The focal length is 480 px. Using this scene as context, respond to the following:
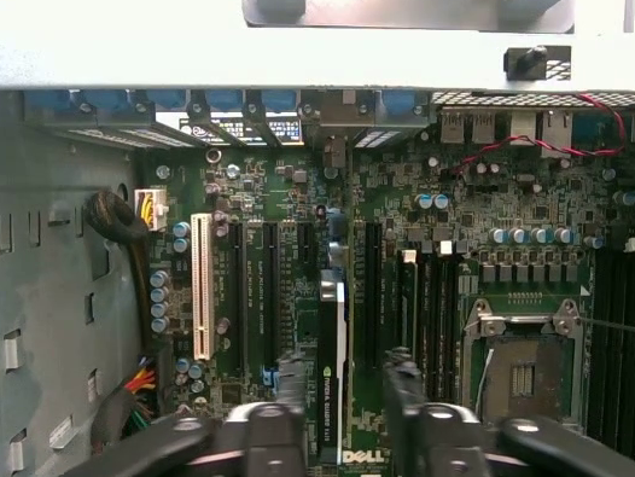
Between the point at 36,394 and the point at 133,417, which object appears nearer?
the point at 36,394

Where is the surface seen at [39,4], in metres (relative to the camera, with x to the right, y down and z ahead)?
(-0.170, -0.143, 0.286)

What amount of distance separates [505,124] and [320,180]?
0.112 metres

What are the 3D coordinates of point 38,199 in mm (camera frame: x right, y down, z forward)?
(-110, -15, 187)

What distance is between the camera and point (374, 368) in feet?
0.972

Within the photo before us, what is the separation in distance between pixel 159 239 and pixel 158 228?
0.66 inches

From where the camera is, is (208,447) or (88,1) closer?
(208,447)

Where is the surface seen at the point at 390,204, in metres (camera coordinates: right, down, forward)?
(0.044, -0.021, 0.288)

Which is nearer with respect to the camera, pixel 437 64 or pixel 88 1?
pixel 437 64

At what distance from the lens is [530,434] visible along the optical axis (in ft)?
0.315

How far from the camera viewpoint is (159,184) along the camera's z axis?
11.22 inches

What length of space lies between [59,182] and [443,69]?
163 millimetres

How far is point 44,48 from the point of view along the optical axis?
5.22 inches

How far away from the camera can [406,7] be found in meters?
0.290

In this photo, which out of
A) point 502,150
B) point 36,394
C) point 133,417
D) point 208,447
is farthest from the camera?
point 502,150

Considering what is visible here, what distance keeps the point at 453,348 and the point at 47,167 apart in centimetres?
24.0

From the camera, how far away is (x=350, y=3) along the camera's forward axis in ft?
0.948

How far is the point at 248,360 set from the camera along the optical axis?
0.295 meters

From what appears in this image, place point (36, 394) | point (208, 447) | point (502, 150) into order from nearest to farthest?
point (208, 447), point (36, 394), point (502, 150)

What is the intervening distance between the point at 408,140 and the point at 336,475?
215 mm

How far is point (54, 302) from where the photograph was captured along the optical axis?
20.2 cm

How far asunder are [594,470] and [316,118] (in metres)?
0.135

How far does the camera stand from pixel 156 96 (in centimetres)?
16.4
